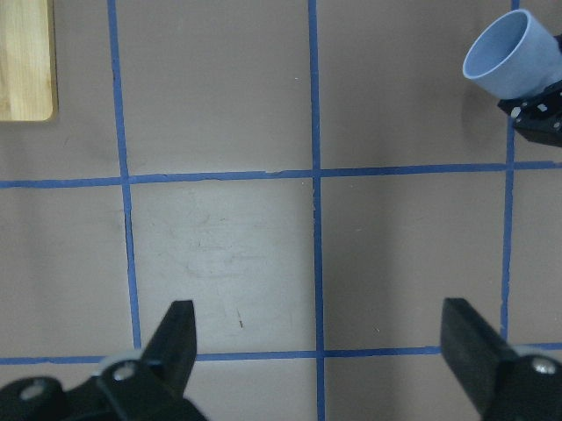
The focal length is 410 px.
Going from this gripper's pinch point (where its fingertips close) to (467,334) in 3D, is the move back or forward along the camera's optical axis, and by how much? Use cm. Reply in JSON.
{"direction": "back", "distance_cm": 3.7}

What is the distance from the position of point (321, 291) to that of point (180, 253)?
0.613 feet

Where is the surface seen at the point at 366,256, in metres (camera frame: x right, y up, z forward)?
(0.100, -0.060, 0.521)

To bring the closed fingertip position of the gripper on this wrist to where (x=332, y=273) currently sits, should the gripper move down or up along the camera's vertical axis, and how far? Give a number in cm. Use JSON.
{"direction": "down", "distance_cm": 4.3}

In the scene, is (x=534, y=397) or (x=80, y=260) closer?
(x=534, y=397)

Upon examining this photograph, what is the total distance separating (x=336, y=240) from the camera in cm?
51.8

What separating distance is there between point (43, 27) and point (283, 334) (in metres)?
0.474

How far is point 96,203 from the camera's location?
514mm

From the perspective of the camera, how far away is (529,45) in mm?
361

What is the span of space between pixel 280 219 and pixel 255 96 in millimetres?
154

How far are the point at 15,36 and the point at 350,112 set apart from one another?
40.8cm

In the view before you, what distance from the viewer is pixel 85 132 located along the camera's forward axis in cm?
50.4

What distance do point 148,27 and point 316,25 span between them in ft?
0.655

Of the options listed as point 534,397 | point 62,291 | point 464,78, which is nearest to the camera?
point 534,397

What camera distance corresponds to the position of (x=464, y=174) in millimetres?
507

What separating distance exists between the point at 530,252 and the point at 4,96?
0.675 m

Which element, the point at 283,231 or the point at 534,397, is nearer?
the point at 534,397

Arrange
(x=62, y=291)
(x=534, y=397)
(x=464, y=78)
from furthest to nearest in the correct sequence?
(x=62, y=291) > (x=464, y=78) > (x=534, y=397)

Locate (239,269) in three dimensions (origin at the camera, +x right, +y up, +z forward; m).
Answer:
(-0.062, -0.077, 0.524)

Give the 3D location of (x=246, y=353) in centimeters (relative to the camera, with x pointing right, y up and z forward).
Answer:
(-5.5, -18.9, 53.8)

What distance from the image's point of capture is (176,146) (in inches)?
19.89

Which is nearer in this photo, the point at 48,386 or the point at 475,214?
the point at 48,386

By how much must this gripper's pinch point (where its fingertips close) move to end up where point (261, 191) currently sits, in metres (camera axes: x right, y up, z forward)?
(-0.045, 0.060, 0.352)

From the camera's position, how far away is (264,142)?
1.654 ft

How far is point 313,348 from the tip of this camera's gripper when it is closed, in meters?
0.404

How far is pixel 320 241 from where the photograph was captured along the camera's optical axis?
51.9 centimetres

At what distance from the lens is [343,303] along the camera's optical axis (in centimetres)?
52.9
